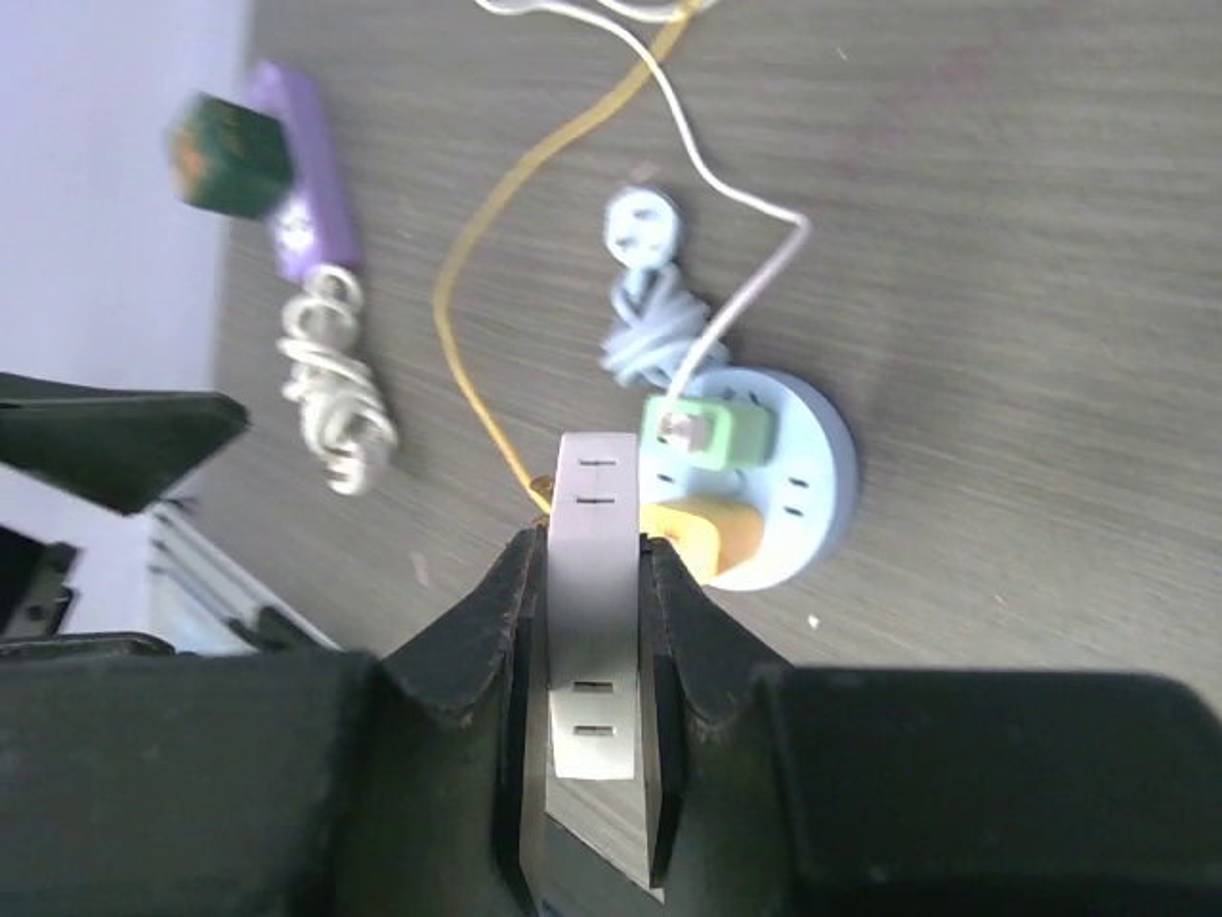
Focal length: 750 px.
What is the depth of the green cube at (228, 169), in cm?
49.3
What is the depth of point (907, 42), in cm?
30.5
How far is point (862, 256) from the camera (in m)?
0.322
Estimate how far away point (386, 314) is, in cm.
51.6
